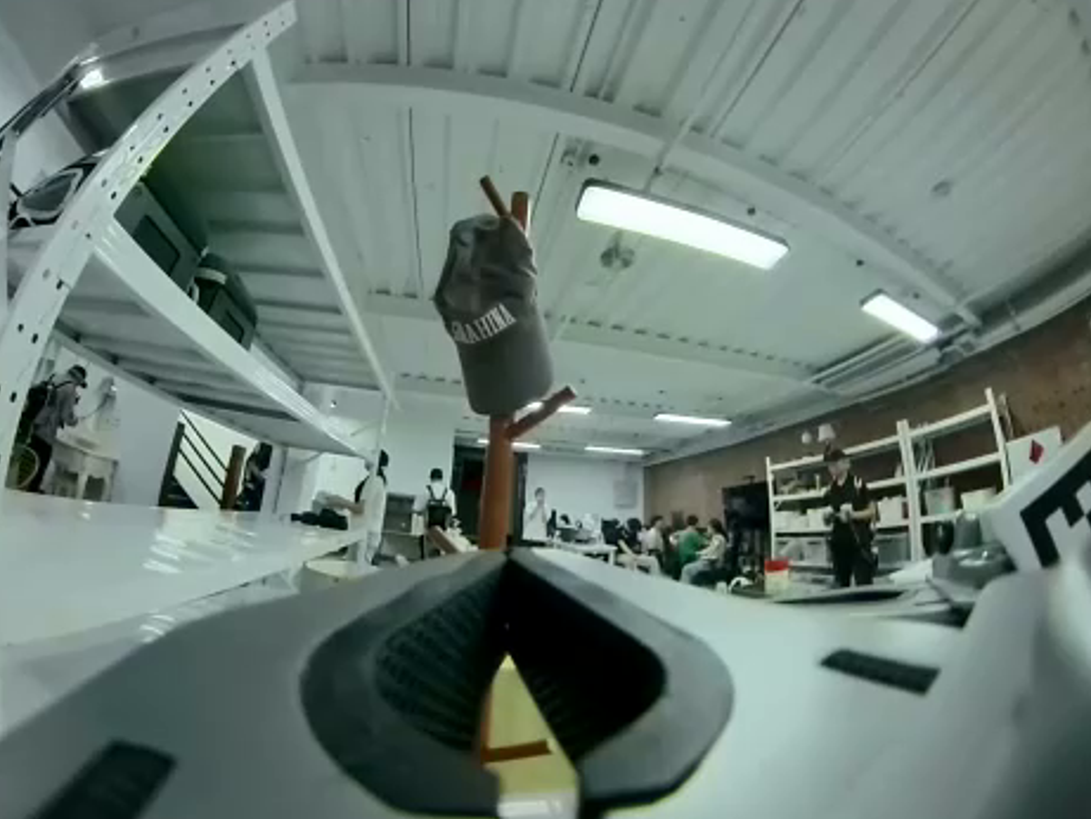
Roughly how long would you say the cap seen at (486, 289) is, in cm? Looks like 23.2 cm.
